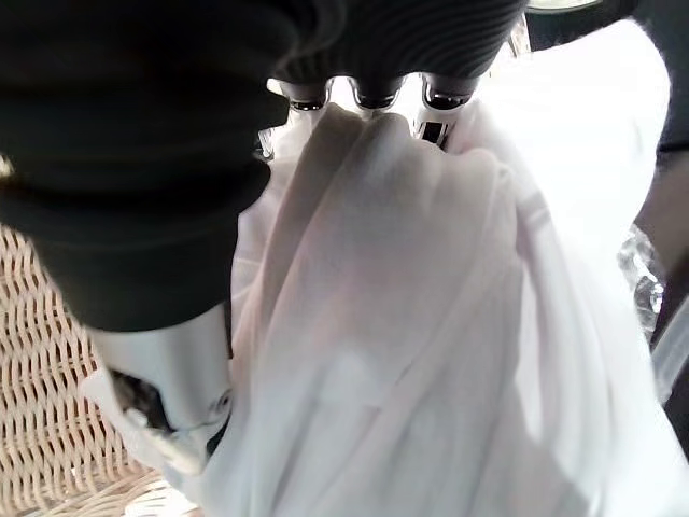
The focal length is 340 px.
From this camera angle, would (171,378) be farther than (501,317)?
No

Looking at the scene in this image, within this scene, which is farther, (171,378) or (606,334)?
(606,334)

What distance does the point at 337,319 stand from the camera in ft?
0.315

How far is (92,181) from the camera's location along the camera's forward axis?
0.048 m

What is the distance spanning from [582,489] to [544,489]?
10 millimetres

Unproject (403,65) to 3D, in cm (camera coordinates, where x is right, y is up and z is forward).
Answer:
(1.8, 4.9, 8.0)

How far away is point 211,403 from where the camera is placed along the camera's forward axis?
0.268 feet

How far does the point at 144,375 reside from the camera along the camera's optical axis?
7.2cm

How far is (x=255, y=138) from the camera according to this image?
2.34 inches

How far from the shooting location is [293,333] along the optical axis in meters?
0.095

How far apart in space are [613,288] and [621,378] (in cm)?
3.4

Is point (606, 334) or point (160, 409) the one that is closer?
point (160, 409)

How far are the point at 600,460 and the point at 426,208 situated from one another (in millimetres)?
87

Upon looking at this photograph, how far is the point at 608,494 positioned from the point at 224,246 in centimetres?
12.7

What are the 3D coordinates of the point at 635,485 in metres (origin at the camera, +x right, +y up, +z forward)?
(0.093, -0.064, 0.101)

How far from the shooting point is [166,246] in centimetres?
5.7

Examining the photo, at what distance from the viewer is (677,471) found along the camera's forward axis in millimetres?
110

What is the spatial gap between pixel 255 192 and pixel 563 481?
0.355 feet

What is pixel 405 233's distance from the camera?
0.103m

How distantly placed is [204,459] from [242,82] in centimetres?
8.5

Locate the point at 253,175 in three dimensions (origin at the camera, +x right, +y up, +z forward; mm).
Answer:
(-13, 18, 61)
